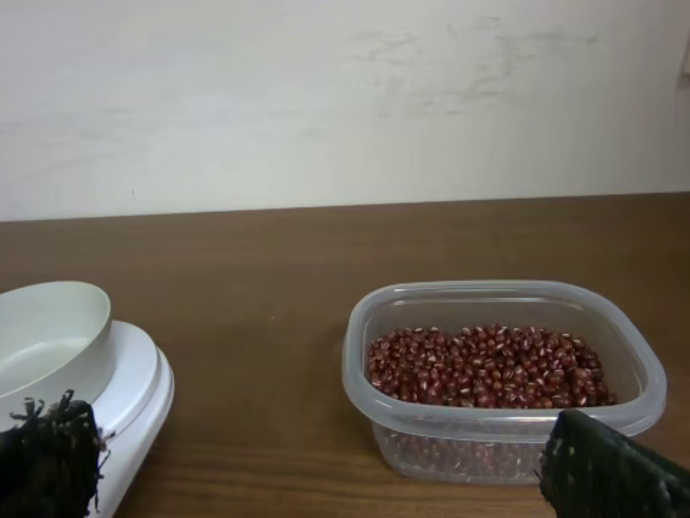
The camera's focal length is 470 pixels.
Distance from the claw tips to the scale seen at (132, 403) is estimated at 23.8 cm.
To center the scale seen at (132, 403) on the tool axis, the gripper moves 12.3 cm left and 13.2 cm down.
